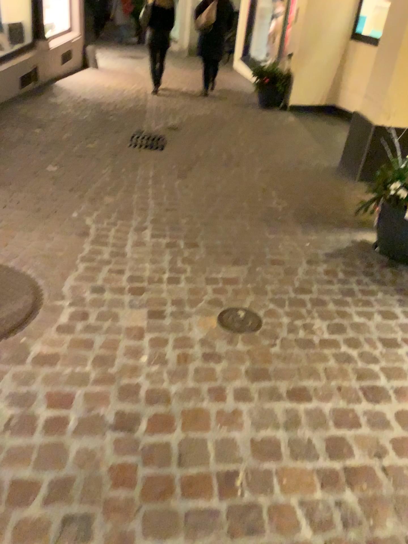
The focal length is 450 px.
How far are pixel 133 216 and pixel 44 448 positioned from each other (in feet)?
5.96

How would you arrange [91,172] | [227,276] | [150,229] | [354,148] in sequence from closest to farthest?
[227,276]
[150,229]
[91,172]
[354,148]

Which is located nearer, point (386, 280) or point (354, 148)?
point (386, 280)

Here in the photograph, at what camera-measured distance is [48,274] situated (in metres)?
2.24

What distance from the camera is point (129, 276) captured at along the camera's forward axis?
2312mm

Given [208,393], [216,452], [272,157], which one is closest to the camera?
[216,452]

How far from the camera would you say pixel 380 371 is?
5.83ft

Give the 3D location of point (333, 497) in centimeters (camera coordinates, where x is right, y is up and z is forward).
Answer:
(38, -67, 130)

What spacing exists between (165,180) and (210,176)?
1.36ft

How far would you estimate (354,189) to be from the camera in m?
3.84

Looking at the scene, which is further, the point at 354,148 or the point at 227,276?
the point at 354,148

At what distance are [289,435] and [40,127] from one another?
4.18m

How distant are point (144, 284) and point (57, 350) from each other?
615 mm

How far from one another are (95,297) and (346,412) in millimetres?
1202

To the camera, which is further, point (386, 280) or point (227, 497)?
point (386, 280)

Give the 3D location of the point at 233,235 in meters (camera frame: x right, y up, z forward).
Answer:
(0.19, 0.19, 2.82)

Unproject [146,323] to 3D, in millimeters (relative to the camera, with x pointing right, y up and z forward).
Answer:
(-250, -252, 1986)

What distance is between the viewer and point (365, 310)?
7.15 ft

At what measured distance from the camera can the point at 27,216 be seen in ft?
9.14

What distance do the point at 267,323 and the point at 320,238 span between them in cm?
106

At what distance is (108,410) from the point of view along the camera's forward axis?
153 centimetres

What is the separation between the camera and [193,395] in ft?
5.31

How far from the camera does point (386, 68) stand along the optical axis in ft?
12.2
